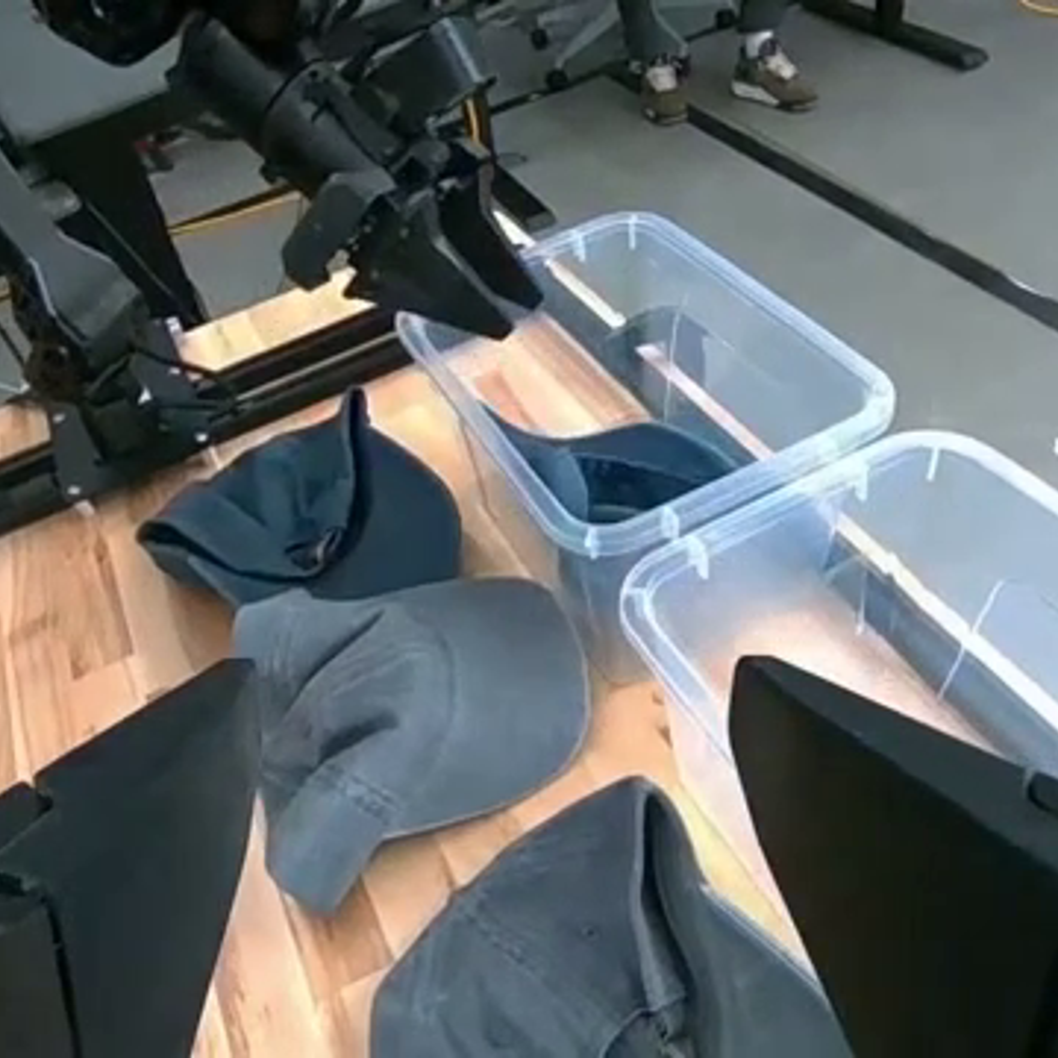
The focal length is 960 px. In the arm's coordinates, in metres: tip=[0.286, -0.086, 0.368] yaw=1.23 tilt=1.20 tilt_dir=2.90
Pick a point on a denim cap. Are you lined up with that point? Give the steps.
Denim cap: at (421, 680)
Going straight down, the gripper lands: below the picture
Gap right in the picture ≈ -0.083 m
Gap up in the picture ≈ 0.247 m
Picture right, in the arm's axes = (cos(yaw), sin(yaw)) = (cos(1.23), sin(1.23)) = (0.334, 0.942)
Picture up, in the arm's axes = (-sin(yaw), cos(yaw)) = (-0.942, 0.334)
Move = gap right × picture right + gap up × picture up = -0.083 × (0.334, 0.942) + 0.247 × (-0.942, 0.334) = (-0.260, 0.004) m
New position = tip + move = (0.286, -0.086) + (-0.260, 0.004) = (0.026, -0.082) m
Length of the move = √((-0.260)² + 0.004²) = 0.260 m
Lined up (within 0.02 m)? 0.260 ≥ 0.02, so no
